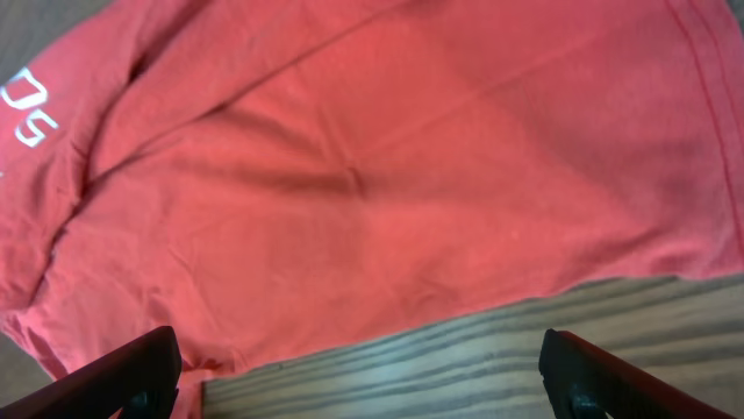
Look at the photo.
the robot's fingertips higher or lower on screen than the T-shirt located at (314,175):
lower
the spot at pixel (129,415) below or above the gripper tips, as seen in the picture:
below
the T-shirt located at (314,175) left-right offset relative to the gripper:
0.033 m to the left
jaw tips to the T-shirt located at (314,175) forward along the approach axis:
0.143 m
